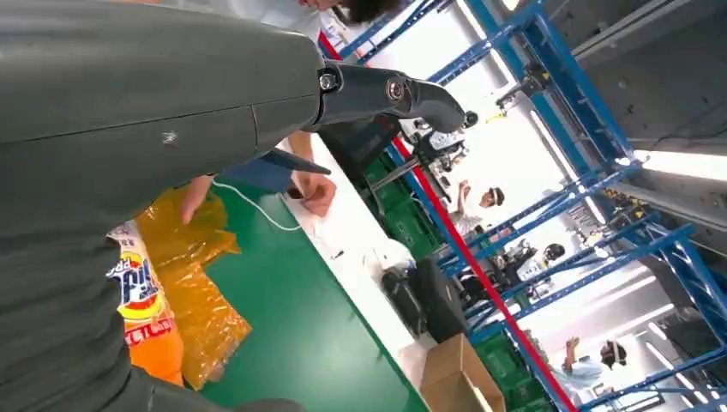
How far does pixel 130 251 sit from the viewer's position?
12.68 inches

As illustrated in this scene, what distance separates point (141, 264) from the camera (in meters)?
0.325

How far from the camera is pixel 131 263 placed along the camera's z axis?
1.042ft
